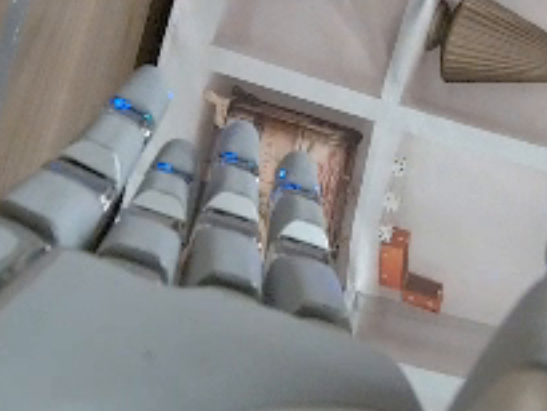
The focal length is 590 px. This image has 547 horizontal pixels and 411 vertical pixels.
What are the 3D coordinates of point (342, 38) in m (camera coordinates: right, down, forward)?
(0.059, -0.129, 0.477)

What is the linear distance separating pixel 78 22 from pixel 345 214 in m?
0.247

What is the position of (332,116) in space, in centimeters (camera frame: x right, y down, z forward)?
(5.1, -7.0, 48.4)

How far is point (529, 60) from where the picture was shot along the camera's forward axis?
480 millimetres

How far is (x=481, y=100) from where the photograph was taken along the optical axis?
0.490 metres

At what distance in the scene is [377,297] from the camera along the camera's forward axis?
47.4cm

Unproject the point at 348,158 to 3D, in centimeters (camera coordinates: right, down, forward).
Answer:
(6.4, -3.7, 48.6)

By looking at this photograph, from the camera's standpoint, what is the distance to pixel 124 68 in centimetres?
44.1

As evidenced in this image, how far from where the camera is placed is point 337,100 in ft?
1.587

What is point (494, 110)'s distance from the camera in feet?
1.612

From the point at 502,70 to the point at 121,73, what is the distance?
1.021ft

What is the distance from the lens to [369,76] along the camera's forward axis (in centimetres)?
48.3

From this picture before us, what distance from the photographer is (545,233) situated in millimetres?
494

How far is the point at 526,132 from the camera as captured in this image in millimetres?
493
